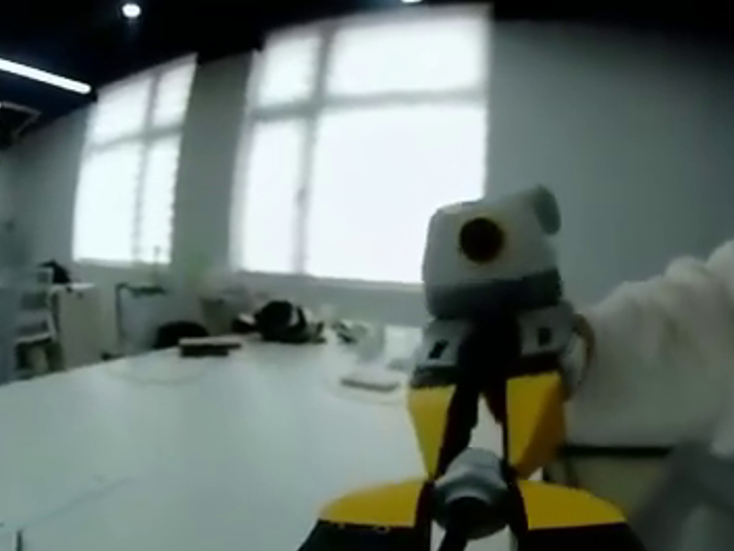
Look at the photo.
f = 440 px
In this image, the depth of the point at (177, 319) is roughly 162.4 centimetres.
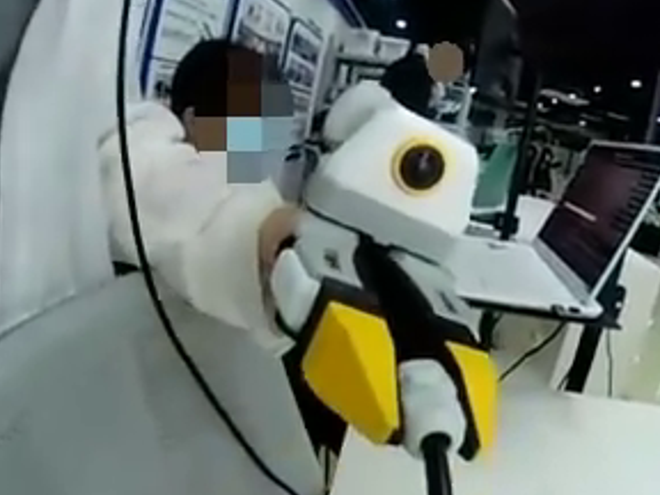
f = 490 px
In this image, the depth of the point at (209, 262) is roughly 29.0 centimetres.
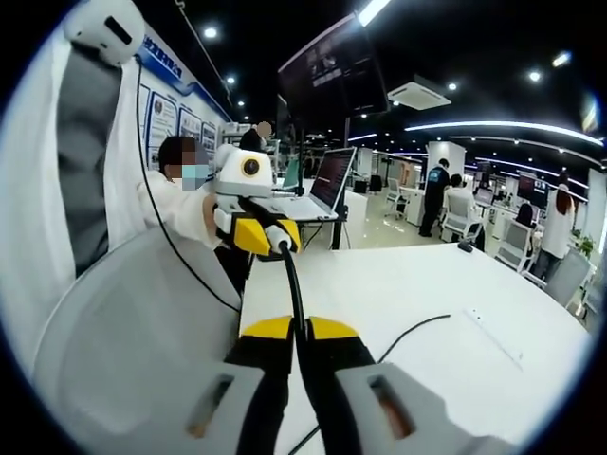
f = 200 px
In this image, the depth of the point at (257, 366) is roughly 6.3 centimetres.
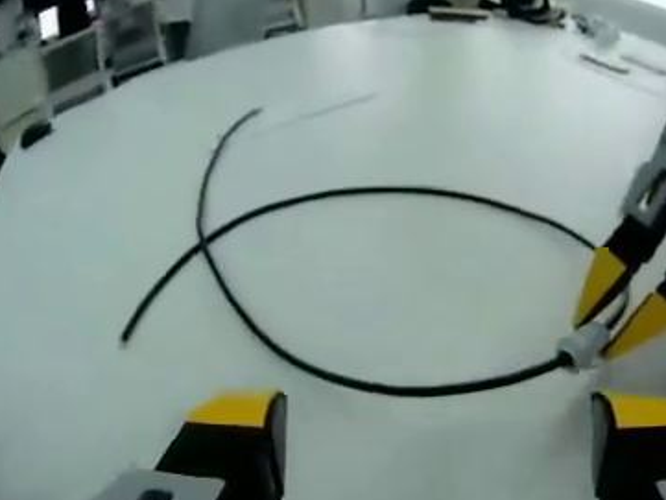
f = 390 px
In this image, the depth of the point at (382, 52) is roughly 82.1 centimetres.
